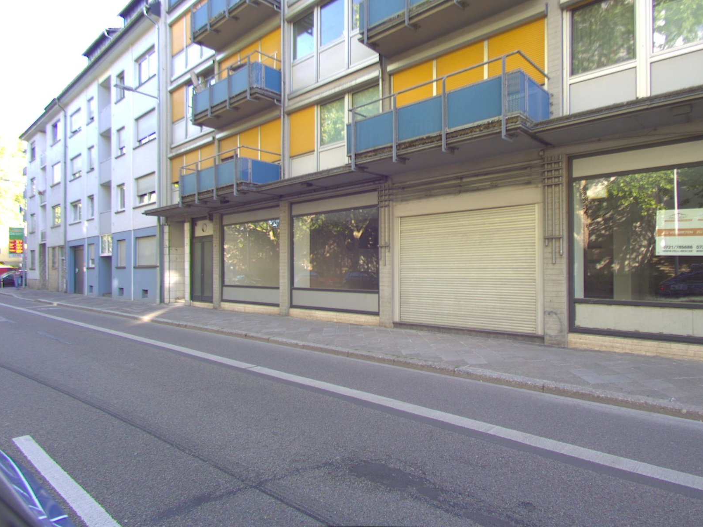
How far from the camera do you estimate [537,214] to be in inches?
317

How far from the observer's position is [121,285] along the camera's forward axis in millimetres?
22699

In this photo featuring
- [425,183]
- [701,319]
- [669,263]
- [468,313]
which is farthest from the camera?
[669,263]

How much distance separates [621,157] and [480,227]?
2.75 m

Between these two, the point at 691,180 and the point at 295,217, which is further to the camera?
the point at 295,217

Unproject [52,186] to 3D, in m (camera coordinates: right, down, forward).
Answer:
(-21.47, -5.40, 32.60)

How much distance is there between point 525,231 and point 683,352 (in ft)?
10.3

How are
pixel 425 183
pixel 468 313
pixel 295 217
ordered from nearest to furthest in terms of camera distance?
pixel 468 313 < pixel 425 183 < pixel 295 217

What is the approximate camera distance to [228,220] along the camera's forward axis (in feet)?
51.6

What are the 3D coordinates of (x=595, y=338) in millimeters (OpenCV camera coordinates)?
(4190, 1249, 7352)

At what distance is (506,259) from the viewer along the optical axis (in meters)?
8.51

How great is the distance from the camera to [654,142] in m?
6.79

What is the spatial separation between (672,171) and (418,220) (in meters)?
4.86

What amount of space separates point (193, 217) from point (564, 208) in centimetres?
1380

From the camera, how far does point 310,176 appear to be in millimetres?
10982

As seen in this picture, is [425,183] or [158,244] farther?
[158,244]

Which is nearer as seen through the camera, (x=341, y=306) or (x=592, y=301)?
(x=592, y=301)

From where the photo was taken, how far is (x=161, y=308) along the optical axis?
18096 millimetres

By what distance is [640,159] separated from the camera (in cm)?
689

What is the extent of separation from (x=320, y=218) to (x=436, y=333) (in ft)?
18.6

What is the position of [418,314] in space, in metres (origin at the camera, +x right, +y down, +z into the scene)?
(1.54, 1.14, 9.95)

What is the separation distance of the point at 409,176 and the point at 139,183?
16.1 meters

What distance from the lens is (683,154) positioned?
6.51 metres
